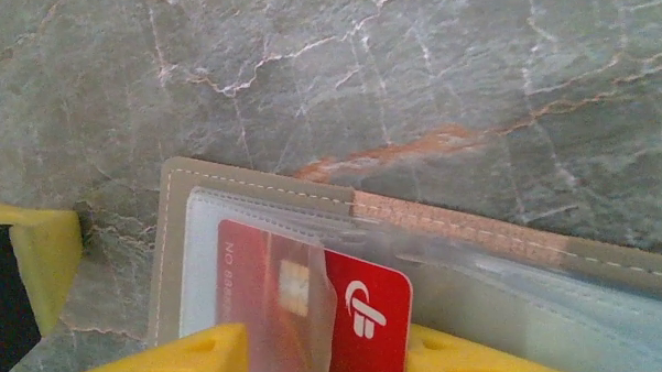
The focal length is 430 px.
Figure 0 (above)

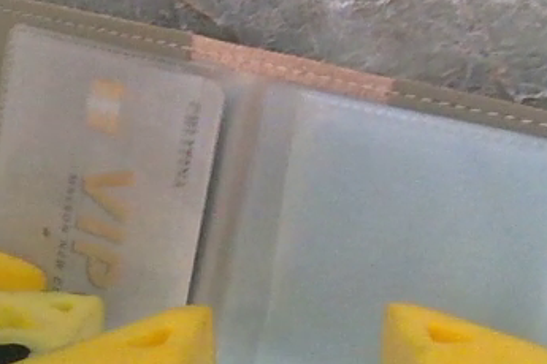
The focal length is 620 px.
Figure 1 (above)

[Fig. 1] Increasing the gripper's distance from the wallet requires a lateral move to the right.
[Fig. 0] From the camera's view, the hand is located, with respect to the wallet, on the left.
